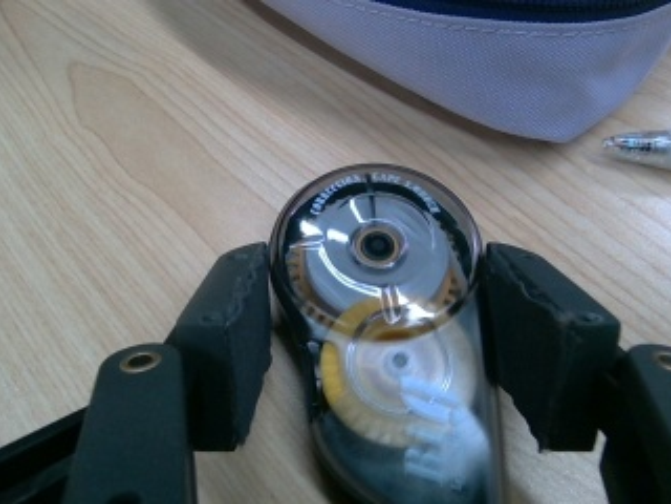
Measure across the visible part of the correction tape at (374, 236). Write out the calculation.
True span ≈ 3.4 cm
Edge pixels: (299, 345), (479, 328)
Apparent span = √((479 - 299)² + (345 - 328)²) = 181 px
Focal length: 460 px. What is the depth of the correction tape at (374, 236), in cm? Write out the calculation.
Distance = focal length × true span / apparent span = 460 × 3.4 / 181 = 8.6 cm
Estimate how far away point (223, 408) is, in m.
0.069
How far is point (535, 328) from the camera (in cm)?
7.4
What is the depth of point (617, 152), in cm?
13.4
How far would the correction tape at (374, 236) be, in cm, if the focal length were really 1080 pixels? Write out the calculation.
Distance = focal length × true span / apparent span = 1080 × 3.4 / 181 = 20.3 cm
